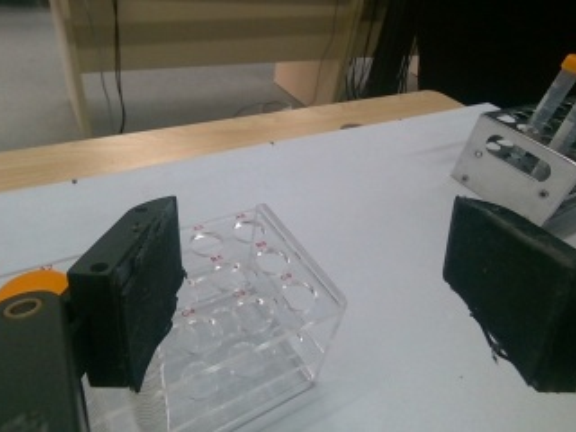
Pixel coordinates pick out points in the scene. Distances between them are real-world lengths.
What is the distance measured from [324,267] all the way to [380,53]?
140.8 centimetres

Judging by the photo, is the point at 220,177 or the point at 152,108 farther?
the point at 152,108

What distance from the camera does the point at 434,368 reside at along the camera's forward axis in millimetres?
243

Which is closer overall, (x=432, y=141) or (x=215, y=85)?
(x=432, y=141)

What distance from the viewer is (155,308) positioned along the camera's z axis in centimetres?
8.0

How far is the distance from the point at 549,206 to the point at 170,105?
1.888 metres

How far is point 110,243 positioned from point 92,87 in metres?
1.741

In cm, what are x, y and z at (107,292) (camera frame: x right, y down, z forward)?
(-3.0, 1.3, 6.4)

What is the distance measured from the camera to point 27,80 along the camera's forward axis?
1965mm

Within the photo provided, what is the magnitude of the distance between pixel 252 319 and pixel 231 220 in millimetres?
64

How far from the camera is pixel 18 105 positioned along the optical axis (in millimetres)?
1762

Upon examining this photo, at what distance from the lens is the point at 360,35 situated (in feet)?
5.743

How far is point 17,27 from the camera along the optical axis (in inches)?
99.95

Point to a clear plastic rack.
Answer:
(252, 305)

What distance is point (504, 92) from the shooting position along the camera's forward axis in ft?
3.955

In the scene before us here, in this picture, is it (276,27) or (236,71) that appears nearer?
(276,27)

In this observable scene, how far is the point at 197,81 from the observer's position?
224.3cm

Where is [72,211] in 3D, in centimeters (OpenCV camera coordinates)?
(-16.9, -0.4, 29.9)
